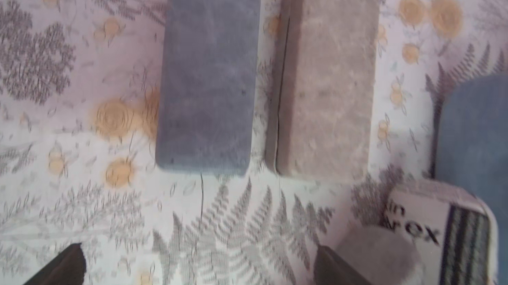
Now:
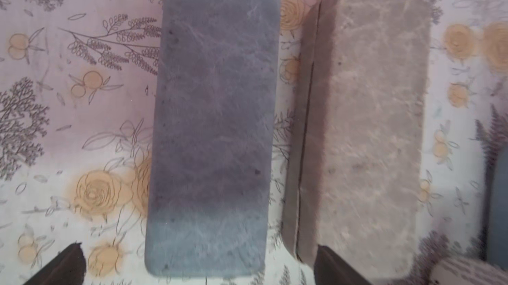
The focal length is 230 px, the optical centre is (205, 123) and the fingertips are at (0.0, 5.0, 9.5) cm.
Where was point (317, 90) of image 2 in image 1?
[292, 35]
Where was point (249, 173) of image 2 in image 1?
[237, 92]
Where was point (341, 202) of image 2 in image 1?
[310, 120]
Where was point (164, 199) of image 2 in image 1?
[171, 108]
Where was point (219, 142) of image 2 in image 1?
[214, 67]
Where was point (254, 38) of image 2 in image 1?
out of view
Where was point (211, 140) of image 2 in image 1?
[208, 65]
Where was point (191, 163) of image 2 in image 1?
[192, 82]
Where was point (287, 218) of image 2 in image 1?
[269, 144]
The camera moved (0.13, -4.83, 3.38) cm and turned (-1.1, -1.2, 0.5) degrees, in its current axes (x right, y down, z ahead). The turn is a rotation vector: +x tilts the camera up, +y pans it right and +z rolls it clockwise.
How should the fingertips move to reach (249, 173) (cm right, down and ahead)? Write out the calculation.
Match in image 1: (237, 92)
Lens distortion: small
Without the rotation = (237, 92) rotated by (1.1, 1.2, -0.5) degrees = (242, 87)
Shift in y = 87 − 173 = -86 px
Pixels from centre = 87 − 123 = -36 px
Depth = (focal length × move down − pixels from centre × move ahead) / shift = (230 × (-4.83) − (-36) × 3.38) / (-86) = (-1110.9 − (-121.68)) / (-86) = -989.22 / (-86) = 11.5 cm
Right of the camera ≈ 2.2 cm
Down from the camera ≈ 2.3 cm
Offset = (right, down, depth) − fingertips = (2.2, 2.3, 11.5) − (0.0, 5.0, 9.5) = (2.2, -2.7, 2.0) cm
Between the fingers? no
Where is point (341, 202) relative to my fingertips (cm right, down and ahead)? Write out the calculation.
Match in image 1: (310, 120)
Lens distortion: small
Without the rotation = (310, 120) rotated by (1.1, 1.2, -0.5) degrees = (316, 115)
Shift in y = 115 − 202 = -87 px
Pixels from centre = 115 − 123 = -8 px
Depth = (focal length × move down − pixels from centre × move ahead) / shift = (230 × (-4.83) − (-8) × 3.38) / (-87) = (-1110.9 − (-27.04)) / (-87) = -1083.86 / (-87) = 12.5 cm
Right of the camera ≈ 7.5 cm
Down from the camera ≈ 4.0 cm
Offset = (right, down, depth) − fingertips = (7.5, 4.0, 12.5) − (0.0, 5.0, 9.5) = (7.5, -1.0, 3.0) cm
Between the fingers? no
